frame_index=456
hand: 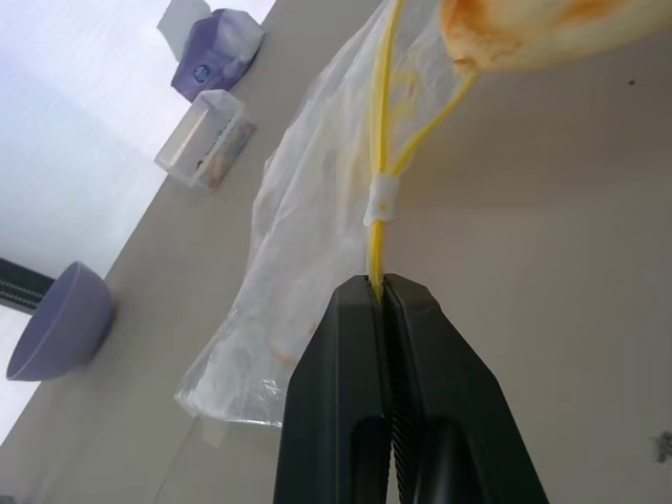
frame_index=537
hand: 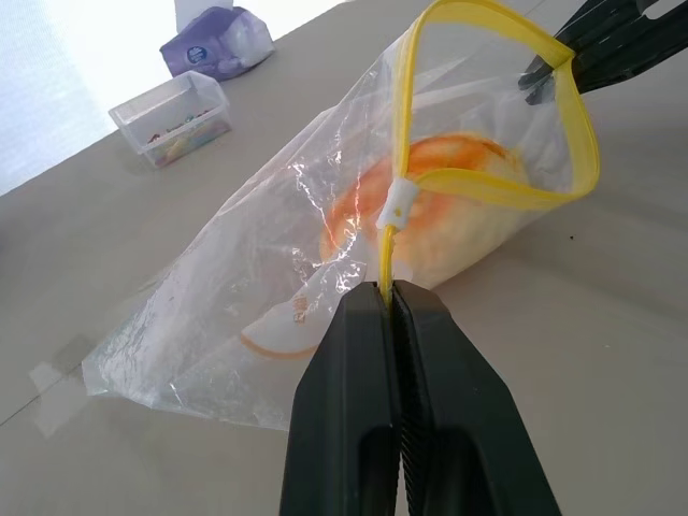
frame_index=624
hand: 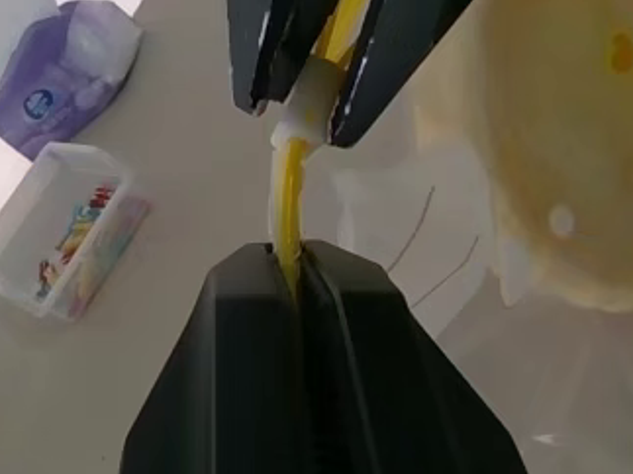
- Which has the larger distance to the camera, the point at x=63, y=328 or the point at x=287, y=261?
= point at x=63, y=328
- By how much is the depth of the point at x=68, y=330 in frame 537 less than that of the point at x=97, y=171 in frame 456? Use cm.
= 49.0
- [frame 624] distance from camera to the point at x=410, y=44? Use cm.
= 8.5
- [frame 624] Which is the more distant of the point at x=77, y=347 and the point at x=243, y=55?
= point at x=77, y=347
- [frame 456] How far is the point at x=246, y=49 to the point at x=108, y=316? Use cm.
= 38.9
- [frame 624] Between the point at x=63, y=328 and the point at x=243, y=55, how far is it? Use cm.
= 39.7
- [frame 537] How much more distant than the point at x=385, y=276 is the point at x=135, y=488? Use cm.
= 6.9
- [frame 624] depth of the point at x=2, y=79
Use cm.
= 62.9
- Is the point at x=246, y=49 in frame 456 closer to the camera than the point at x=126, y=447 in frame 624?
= no
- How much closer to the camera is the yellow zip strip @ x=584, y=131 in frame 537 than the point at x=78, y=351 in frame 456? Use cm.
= 26.4
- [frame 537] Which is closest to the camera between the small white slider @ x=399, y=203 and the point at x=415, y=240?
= small white slider @ x=399, y=203
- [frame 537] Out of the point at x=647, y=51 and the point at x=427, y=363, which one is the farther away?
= point at x=647, y=51
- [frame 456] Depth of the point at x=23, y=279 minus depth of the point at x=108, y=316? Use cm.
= 23.6
